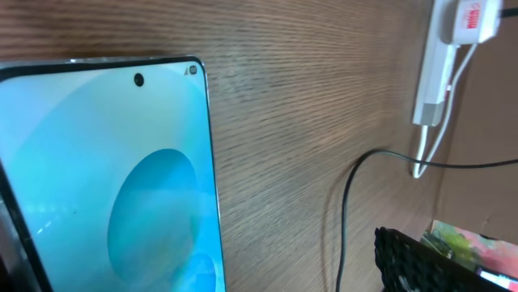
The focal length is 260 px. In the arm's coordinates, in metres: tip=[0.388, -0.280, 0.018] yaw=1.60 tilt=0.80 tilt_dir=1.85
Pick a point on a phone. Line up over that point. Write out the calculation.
Phone: at (110, 209)
Going straight down, the gripper lands at: (208, 209)
Error right in the image: about -0.039 m
Error up in the image: about 0.017 m
Image right, in the arm's axes = (cos(yaw), sin(yaw)) = (cos(1.60), sin(1.60)) = (-0.029, 1.000)
Image up, in the arm's axes = (-sin(yaw), cos(yaw)) = (-1.000, -0.029)
Move = error right * image right + error up * image up = -0.039 * (-0.029, 1.000) + 0.017 * (-1.000, -0.029) = (-0.016, -0.039) m
Goal = tip + move = (0.388, -0.280) + (-0.016, -0.039) = (0.372, -0.319) m
Length of the move = sqrt((-0.016)^2 + (-0.039)^2) = 0.042 m
Lined up before the move (within 0.02 m)? 0.042 >= 0.02, so no
